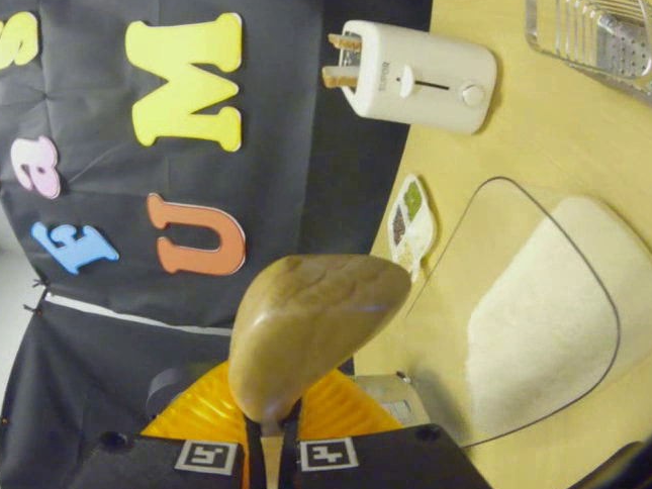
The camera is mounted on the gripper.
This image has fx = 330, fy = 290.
Straight-line distance, the white toaster at pixel x=417, y=77 to pixel x=524, y=193: 18.3 centimetres.
By my estimate, the white toaster at pixel x=417, y=77 is 30.1 centimetres from the camera.
Between pixel x=101, y=135 and pixel x=421, y=262, the distance is 88.2 centimetres.
Pixel x=524, y=193 lies at roughly 30.8 centimetres from the camera.
Of pixel x=23, y=87 and pixel x=329, y=419, the one in front from the camera's view is pixel x=329, y=419.
Of pixel x=469, y=269 and pixel x=314, y=93, the one sitting further away is pixel x=314, y=93.
In this image, the depth of pixel x=421, y=262 is roughly 56.4 centimetres.
